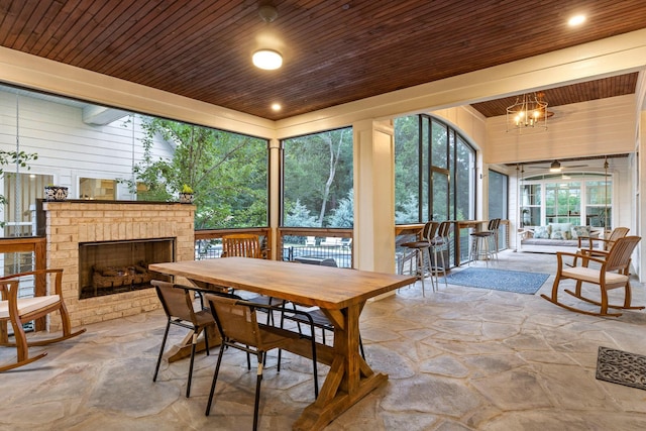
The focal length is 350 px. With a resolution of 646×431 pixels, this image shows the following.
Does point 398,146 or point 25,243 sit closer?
point 25,243

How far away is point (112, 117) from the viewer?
427 centimetres

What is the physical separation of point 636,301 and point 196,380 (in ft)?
17.6

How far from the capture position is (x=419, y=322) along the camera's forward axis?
3760 mm

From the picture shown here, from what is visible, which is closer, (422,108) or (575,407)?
(575,407)

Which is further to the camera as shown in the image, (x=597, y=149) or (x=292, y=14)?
(x=597, y=149)

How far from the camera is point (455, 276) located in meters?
6.37

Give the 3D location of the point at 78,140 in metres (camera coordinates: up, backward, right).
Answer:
(0.87, -4.04, -2.84)

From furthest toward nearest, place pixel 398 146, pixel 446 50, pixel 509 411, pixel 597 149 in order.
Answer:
pixel 597 149
pixel 398 146
pixel 446 50
pixel 509 411

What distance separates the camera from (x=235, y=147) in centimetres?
568

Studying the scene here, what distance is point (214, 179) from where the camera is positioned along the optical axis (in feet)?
17.5

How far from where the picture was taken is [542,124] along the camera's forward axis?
27.0 ft

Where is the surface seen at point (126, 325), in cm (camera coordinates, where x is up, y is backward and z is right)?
(-117, -370, -209)

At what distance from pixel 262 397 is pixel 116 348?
1.63 meters

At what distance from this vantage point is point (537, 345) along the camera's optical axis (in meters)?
3.08

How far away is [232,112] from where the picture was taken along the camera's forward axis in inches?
212

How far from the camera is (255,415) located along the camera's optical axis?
6.09 feet

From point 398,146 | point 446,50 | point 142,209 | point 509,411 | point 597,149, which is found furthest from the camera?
point 597,149

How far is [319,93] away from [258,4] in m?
2.11

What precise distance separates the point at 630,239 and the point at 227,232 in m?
5.22

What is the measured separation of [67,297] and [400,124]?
5.02 metres

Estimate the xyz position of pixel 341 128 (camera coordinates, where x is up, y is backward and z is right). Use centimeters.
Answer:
(134, -538, 29)

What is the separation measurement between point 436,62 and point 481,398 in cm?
316
